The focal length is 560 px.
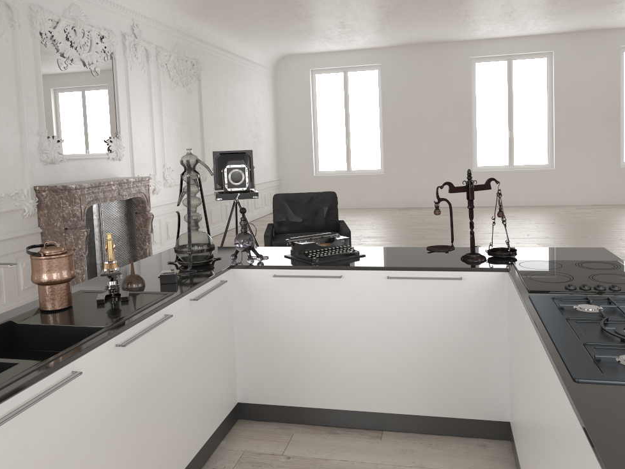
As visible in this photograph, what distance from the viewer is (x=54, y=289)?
2363mm

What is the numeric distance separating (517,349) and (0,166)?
4.89 m

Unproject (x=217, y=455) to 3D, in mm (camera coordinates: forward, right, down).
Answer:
(2919, -475, 1102)

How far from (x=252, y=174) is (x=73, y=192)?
226 cm

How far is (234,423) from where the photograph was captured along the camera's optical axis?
324 centimetres

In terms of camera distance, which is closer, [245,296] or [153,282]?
[153,282]

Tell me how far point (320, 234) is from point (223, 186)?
11.5 ft

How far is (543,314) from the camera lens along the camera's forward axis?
2046mm

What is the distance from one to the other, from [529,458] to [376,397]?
3.21ft

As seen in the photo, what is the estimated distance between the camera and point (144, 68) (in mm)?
7766

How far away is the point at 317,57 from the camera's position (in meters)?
13.5

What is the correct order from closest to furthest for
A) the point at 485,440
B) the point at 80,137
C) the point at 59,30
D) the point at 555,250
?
the point at 485,440
the point at 555,250
the point at 59,30
the point at 80,137

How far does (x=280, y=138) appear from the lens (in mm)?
14029

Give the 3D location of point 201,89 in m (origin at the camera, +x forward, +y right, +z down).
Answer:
(9.56, -1.91, -2.49)

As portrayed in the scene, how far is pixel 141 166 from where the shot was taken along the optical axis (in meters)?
7.76

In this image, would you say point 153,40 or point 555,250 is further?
point 153,40

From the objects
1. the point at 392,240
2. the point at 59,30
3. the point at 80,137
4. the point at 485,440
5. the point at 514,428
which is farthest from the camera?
the point at 392,240

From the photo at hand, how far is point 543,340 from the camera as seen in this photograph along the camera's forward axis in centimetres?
180

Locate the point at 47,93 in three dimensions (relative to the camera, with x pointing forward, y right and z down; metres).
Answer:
(5.90, -2.82, -1.50)

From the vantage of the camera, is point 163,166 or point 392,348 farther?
point 163,166

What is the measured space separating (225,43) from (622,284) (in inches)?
372

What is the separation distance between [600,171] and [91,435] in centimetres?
1288

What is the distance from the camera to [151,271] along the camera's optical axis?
3.06 meters
